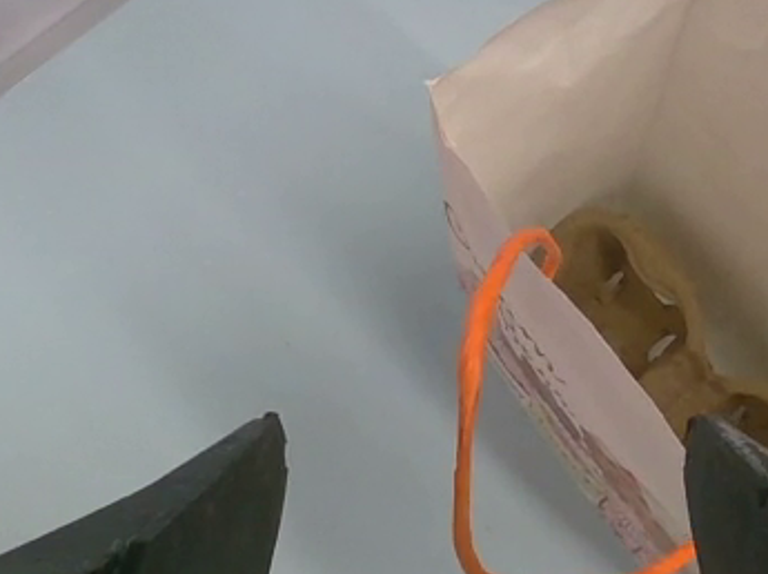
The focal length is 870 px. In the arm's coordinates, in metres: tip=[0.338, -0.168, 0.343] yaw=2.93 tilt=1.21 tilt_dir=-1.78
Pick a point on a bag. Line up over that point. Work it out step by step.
Bag: at (713, 92)
Where the gripper would land: (495, 570)
Error right in the image: about 0.088 m
Error up in the image: about 0.168 m
Image right, in the arm's axes = (cos(yaw), sin(yaw)) = (cos(2.93), sin(2.93)) = (-0.978, 0.210)
Image up, in the arm's axes = (-sin(yaw), cos(yaw)) = (-0.210, -0.978)
Move = error right * image right + error up * image up = 0.088 * (-0.978, 0.210) + 0.168 * (-0.210, -0.978) = (-0.121, -0.146) m
Target = tip + move = (0.338, -0.168) + (-0.121, -0.146) = (0.217, -0.314) m
Distance to move = sqrt((-0.121)^2 + (-0.146)^2) = 0.190 m
Lined up before moving (within 0.02 m)? 0.190 >= 0.02, so no
